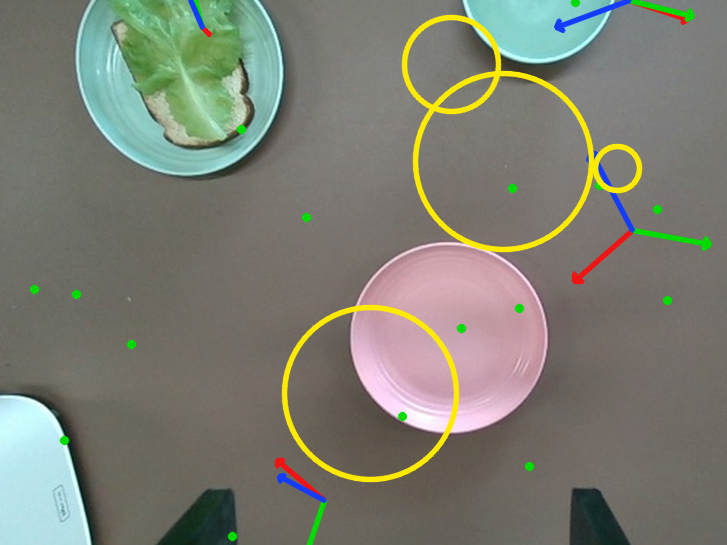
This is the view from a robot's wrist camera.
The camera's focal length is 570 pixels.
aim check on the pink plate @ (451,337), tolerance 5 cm yes
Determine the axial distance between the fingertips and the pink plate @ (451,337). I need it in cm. 43.0 cm
